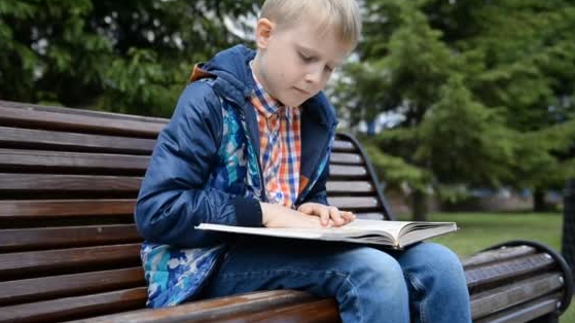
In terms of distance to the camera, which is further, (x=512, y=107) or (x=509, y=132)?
(x=512, y=107)

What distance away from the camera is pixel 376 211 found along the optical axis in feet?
8.48

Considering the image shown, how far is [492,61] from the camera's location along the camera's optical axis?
38.8ft

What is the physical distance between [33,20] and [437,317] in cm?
507

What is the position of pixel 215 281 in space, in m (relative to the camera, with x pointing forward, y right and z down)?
(1.47, -0.18, 0.30)

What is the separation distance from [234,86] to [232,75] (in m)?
0.04

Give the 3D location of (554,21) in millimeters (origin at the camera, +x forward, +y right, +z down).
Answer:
(14080, 6303, -3309)

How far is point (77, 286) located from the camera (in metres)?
1.50

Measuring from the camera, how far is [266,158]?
166 centimetres

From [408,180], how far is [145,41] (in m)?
5.21

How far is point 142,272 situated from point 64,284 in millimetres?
232

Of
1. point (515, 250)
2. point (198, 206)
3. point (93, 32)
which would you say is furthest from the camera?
point (93, 32)

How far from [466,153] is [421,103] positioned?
4.02 feet

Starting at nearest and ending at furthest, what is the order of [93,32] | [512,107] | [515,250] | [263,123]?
[263,123] < [515,250] < [93,32] < [512,107]

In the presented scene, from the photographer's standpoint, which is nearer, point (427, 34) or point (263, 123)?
point (263, 123)

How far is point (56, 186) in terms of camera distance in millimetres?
1565

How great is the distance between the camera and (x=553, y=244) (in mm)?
6771

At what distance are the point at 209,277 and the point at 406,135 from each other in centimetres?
909

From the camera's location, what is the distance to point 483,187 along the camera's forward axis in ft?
37.8

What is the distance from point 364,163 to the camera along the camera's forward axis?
2.69 meters

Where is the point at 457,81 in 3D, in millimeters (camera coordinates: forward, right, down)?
(9139, 2601, -1221)

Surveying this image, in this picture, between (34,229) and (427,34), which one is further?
(427,34)

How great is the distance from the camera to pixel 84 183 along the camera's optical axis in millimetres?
1628
